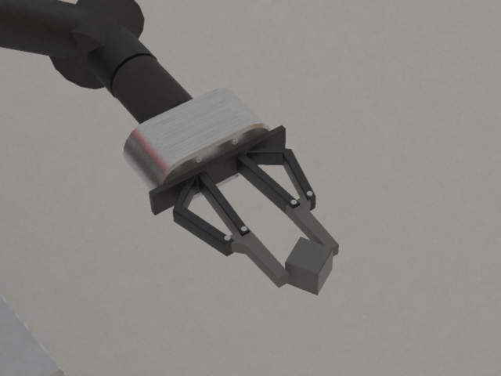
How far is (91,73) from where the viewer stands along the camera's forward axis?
2.858 feet

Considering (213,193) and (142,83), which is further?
(142,83)

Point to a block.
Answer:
(309,265)

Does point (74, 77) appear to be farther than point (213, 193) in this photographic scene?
Yes

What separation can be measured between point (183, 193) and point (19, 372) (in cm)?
22.6

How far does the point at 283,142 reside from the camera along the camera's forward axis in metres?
0.793

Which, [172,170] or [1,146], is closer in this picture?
[172,170]

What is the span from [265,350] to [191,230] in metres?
0.937

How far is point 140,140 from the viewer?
2.502 feet

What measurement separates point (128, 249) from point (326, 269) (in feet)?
3.708

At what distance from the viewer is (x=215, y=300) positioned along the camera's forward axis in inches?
67.21

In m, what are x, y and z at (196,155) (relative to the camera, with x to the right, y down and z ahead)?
(-0.042, -0.025, 0.747)

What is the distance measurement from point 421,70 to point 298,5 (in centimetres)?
36.2

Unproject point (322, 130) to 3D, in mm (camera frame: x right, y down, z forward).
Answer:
(149, -120, 1994)

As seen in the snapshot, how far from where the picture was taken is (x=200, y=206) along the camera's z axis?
1860mm

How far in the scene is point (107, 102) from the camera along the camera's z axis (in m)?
2.071

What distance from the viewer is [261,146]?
0.778 meters

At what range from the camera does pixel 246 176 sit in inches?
30.25
